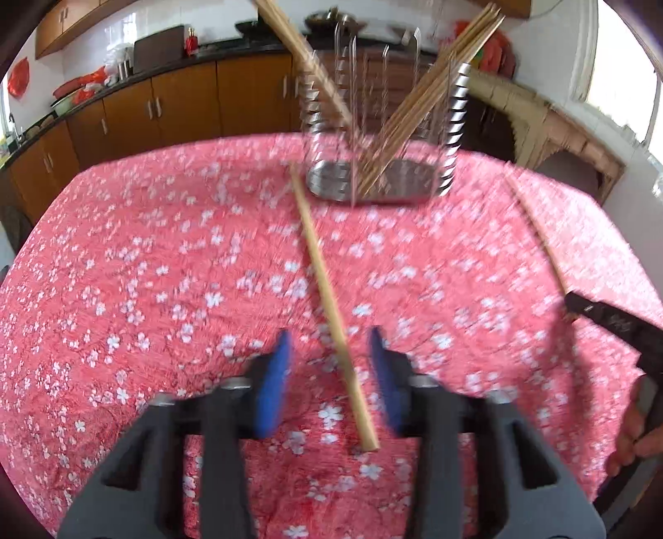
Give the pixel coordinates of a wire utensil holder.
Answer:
[381,191]

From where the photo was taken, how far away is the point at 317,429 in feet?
0.34

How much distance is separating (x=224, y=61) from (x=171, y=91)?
0.32m

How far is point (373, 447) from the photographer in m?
0.10

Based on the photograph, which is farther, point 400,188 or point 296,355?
point 400,188

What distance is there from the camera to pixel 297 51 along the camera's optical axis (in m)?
0.14

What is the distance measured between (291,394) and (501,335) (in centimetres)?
14.1

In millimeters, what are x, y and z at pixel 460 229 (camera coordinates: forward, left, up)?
(213, -119, 37)

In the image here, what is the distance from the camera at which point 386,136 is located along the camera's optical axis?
19.2cm

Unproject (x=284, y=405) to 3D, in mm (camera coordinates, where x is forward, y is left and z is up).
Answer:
(111, 23, -67)

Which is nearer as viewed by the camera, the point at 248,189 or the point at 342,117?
the point at 342,117

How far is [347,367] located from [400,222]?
0.435 feet

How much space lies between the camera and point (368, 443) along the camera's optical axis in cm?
10.0

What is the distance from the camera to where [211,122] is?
3.563ft

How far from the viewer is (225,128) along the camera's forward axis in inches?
44.81

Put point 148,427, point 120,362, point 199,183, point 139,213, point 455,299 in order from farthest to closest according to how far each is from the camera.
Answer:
point 199,183
point 139,213
point 455,299
point 120,362
point 148,427

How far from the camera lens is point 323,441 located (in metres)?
0.10

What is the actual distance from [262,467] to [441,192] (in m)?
0.26
